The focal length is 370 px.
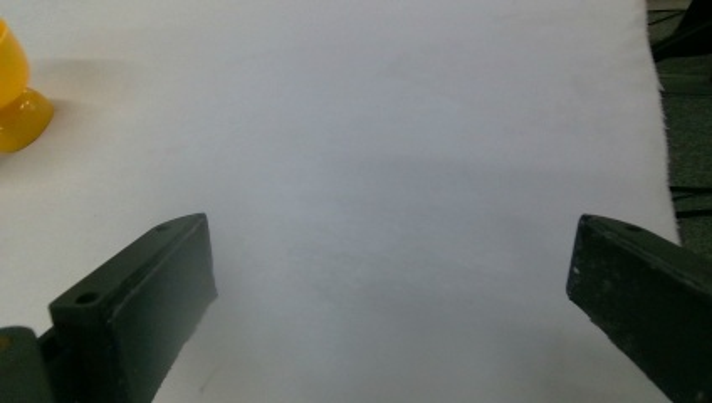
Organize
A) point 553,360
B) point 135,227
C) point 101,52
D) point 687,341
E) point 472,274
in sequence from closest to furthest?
point 687,341
point 553,360
point 472,274
point 135,227
point 101,52

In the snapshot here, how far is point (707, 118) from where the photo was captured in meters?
1.02

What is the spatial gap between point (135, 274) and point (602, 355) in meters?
0.13

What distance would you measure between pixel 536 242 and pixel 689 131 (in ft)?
4.03

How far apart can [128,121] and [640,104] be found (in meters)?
0.28

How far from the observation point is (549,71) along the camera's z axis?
19.8 centimetres

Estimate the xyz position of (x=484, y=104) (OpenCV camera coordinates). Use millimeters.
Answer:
(67, -50, 191)

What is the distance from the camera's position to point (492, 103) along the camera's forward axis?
0.624 feet

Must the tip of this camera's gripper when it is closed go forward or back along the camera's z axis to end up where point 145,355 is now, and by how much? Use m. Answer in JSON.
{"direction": "back", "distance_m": 0.047}

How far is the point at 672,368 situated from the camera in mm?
67

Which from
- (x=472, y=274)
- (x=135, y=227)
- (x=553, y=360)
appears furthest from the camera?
(x=135, y=227)

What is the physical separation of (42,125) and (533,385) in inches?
12.05

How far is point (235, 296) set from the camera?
0.15m

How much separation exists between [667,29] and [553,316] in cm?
155.9

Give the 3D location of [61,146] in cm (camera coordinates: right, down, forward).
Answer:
(-18.1, -3.3, 22.3)

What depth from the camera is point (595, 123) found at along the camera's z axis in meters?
0.17

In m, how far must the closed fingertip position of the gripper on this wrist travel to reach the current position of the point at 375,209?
0.05

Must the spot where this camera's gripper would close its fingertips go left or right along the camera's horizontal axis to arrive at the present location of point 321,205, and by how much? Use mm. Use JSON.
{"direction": "left", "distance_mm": 24}

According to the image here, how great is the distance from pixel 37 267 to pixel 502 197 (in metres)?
0.21

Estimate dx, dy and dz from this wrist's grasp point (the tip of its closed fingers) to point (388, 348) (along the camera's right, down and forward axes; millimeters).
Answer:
(3, 45, 14)

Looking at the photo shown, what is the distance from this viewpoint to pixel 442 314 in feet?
0.43

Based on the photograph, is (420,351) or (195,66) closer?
(420,351)

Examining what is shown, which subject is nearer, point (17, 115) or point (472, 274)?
point (472, 274)

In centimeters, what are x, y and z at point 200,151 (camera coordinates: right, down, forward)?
(-8.6, -2.7, 20.2)

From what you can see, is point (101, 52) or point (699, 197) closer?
point (101, 52)

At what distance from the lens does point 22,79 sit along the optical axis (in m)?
0.22

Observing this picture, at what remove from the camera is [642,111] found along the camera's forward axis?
0.17 metres
